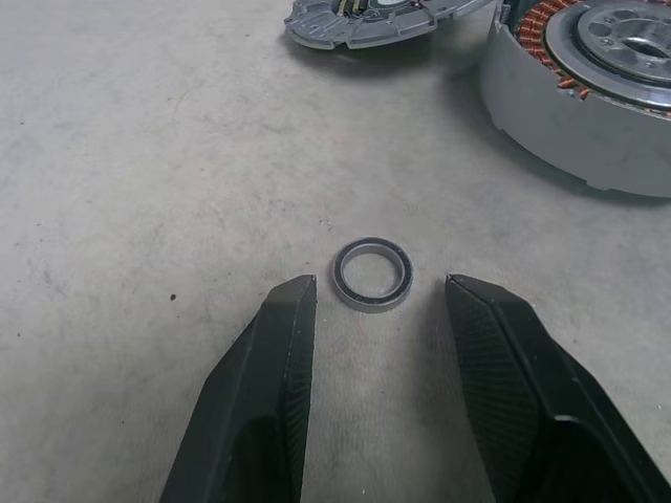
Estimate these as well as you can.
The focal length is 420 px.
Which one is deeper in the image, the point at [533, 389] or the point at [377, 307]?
The point at [377, 307].
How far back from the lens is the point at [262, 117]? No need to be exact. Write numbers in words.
Fourteen centimetres.
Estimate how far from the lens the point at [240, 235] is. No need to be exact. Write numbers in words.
Twelve centimetres.
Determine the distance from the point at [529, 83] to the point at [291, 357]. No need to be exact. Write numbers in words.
Ten centimetres.
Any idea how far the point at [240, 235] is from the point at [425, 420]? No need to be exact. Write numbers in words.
Seven centimetres.
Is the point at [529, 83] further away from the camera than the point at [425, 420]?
Yes.
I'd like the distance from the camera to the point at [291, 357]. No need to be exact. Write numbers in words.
Eight centimetres.
